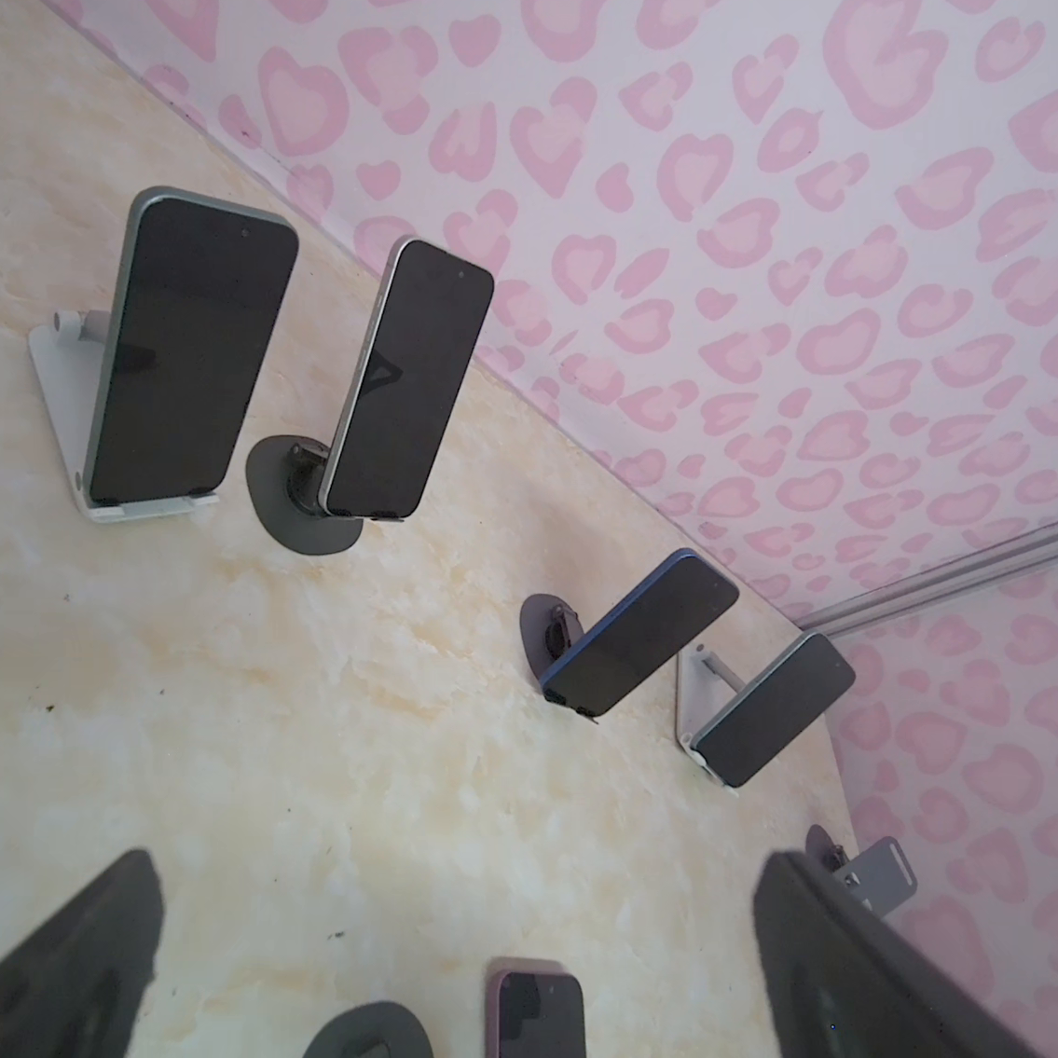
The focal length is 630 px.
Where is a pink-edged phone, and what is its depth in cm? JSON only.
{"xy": [533, 1002], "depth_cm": 35.6}
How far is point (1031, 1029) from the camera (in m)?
0.617
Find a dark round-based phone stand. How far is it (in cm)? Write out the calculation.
Position in the image: (285, 462)
Endpoints: (270, 436), (327, 553)
Size in pixels = sqrt((327 - 270)^2 + (553 - 436)^2) = 130 px
True size ≈ 8.2 cm
Depth = focal length * true size / size in pixels = 630 * 8.2 / 130 = 39.7 cm
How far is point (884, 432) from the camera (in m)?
0.682
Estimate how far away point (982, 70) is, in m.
0.451
